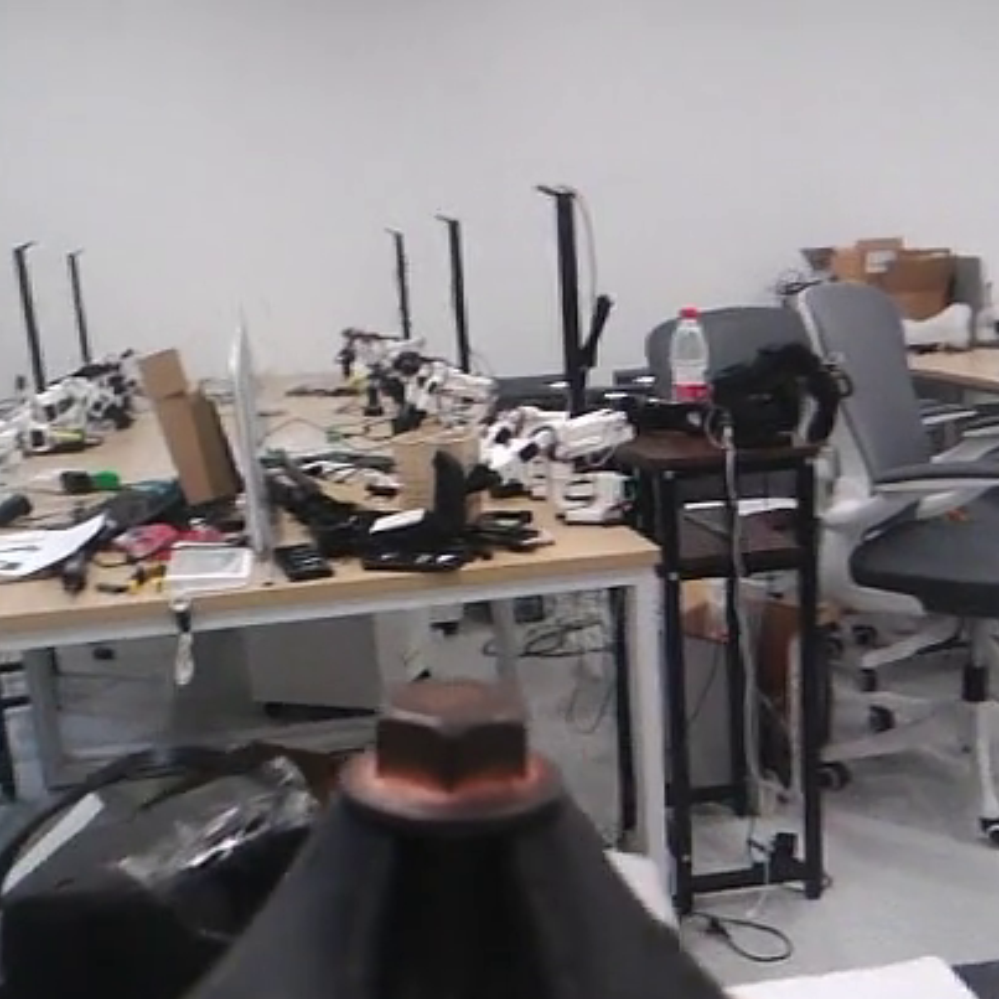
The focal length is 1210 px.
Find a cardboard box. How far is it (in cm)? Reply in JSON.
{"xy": [192, 427], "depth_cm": 222.2}
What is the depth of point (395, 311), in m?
4.942
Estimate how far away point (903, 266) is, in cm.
472.3
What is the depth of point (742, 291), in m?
4.999
